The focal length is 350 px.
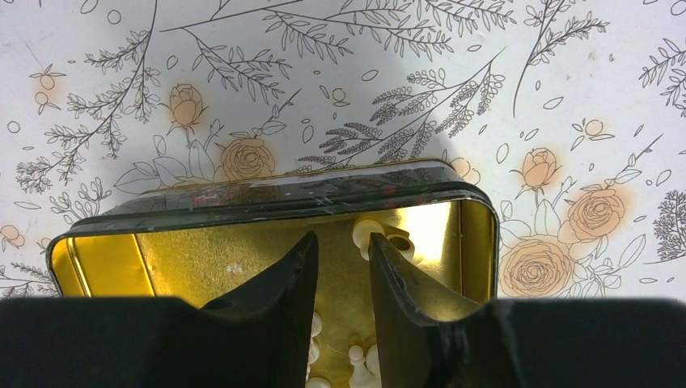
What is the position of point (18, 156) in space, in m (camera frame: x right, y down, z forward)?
(-0.168, -0.021, 0.178)

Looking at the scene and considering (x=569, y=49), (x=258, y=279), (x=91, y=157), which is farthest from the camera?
(x=91, y=157)

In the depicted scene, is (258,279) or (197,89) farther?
(197,89)

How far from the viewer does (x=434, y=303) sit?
7.5cm

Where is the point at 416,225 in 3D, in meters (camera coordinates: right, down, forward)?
(0.035, 0.014, 0.175)

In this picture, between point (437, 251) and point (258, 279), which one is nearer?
point (258, 279)

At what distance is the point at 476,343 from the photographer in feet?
0.122

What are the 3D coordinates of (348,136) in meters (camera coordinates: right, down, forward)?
(0.001, -0.030, 0.167)

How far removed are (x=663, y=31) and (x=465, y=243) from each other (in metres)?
0.123

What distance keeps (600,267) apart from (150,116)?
9.49 inches

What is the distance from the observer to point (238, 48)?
15.7cm

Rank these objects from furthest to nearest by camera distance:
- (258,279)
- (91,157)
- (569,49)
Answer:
(91,157) → (569,49) → (258,279)

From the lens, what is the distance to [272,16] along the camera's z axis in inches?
6.01

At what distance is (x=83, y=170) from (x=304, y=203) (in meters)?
0.131

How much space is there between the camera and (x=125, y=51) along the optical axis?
0.160 metres

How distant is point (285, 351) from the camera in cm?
7.0

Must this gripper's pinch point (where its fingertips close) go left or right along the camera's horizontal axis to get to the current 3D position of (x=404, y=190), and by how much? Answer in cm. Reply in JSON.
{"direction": "right", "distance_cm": 2.2}

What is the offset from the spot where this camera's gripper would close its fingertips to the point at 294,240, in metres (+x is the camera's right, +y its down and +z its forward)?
(-0.026, 0.003, 0.030)

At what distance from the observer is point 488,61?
154mm

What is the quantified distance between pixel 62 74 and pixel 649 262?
1.007 feet

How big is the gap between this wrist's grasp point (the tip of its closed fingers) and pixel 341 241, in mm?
28

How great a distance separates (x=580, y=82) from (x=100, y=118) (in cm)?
22.6

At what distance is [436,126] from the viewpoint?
0.164 metres

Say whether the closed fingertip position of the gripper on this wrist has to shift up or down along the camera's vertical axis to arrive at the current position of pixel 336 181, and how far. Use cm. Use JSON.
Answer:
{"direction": "up", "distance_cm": 2.6}

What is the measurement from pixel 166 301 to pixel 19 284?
24.3 cm

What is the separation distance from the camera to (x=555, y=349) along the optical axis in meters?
0.031
